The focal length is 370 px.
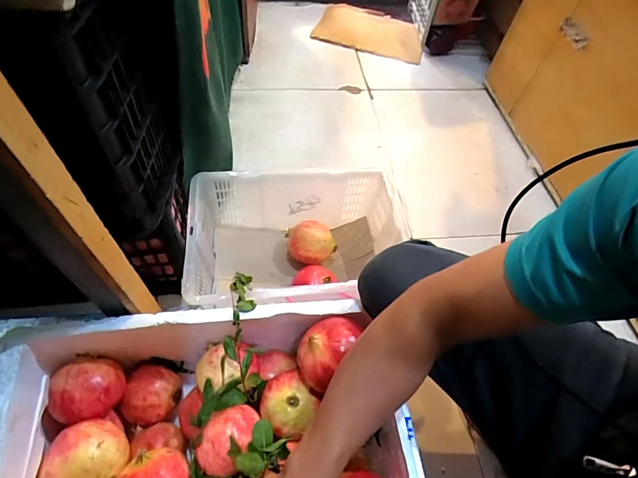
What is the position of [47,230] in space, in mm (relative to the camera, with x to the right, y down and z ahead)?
(-273, -8, 371)

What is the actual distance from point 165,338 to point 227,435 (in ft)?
0.576

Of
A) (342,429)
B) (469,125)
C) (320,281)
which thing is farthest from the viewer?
(469,125)

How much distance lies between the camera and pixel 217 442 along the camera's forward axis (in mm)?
489

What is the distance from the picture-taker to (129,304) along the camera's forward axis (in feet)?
1.742

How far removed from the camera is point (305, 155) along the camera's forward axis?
3.648 feet

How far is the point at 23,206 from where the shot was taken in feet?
1.110

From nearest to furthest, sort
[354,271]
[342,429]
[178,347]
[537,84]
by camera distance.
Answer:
[342,429] < [178,347] < [354,271] < [537,84]

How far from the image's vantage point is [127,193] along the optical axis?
483mm

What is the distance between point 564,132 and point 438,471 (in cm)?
96.4

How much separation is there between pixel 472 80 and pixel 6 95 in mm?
1441

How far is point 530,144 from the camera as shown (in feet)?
3.590

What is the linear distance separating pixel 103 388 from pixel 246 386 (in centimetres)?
21.0

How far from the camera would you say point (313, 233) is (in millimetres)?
813

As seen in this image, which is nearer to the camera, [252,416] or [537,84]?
[252,416]

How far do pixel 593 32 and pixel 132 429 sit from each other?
1315 millimetres

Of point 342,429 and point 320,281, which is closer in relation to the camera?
point 342,429

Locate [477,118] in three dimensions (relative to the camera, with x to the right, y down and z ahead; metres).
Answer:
(0.544, -0.416, 1.303)

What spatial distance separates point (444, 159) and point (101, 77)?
1039 millimetres

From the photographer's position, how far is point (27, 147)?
0.305m

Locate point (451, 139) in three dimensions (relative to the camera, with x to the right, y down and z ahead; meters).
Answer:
(0.431, -0.324, 1.234)

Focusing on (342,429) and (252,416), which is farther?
(252,416)

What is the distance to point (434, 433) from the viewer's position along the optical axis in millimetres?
701
